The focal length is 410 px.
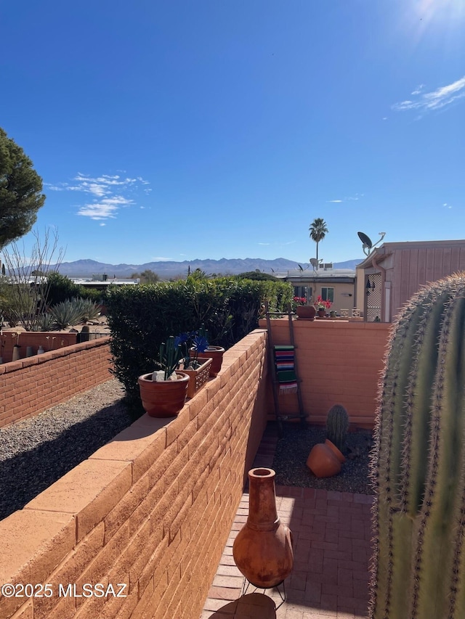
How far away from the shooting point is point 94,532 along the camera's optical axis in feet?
4.07

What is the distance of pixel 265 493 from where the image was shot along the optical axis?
283 cm

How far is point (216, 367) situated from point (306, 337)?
324cm

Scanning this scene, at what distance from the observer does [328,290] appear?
2472 centimetres

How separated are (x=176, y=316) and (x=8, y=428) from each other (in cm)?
281

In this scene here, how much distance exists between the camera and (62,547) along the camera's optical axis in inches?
41.5

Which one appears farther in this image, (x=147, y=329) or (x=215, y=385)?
(x=147, y=329)

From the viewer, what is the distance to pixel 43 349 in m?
8.16

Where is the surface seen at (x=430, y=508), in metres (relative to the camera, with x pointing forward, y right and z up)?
(1.80, 0.87, -0.87)

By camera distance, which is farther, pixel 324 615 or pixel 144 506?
pixel 324 615

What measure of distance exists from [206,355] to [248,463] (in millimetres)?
2024

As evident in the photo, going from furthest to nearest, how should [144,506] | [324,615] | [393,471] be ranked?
[324,615] → [393,471] → [144,506]

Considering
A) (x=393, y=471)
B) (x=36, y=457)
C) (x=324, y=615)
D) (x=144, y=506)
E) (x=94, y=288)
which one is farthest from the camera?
(x=94, y=288)

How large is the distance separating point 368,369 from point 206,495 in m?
3.99

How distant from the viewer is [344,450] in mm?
5195

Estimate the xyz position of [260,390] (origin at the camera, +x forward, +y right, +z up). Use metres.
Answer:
(5.48, 0.37, -1.09)

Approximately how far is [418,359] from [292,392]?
4.07m

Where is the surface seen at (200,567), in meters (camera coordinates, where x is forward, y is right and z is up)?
(2.62, -0.20, -1.65)

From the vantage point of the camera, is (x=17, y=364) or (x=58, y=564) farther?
(x=17, y=364)

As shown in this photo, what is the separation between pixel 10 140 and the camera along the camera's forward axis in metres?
16.7

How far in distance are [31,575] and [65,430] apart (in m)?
5.29

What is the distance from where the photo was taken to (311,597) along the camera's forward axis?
9.70 ft

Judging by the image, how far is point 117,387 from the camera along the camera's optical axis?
796 cm
